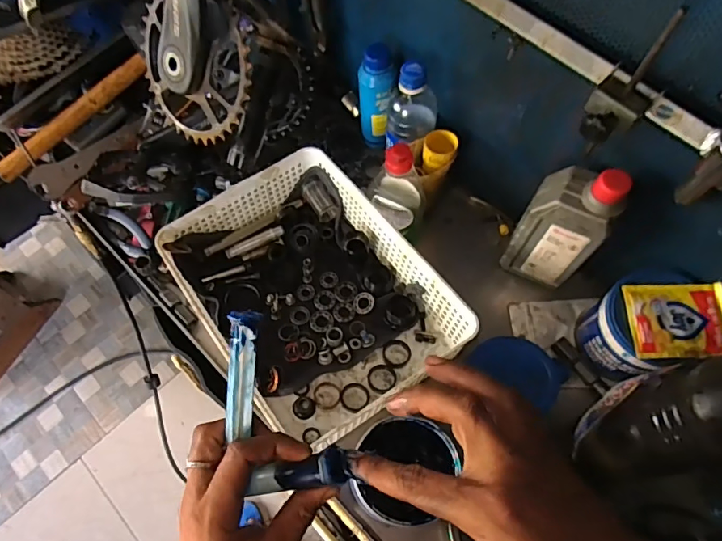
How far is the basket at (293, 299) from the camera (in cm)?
59.6
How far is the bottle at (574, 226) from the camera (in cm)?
53.8
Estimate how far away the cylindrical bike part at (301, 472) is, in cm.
31.9
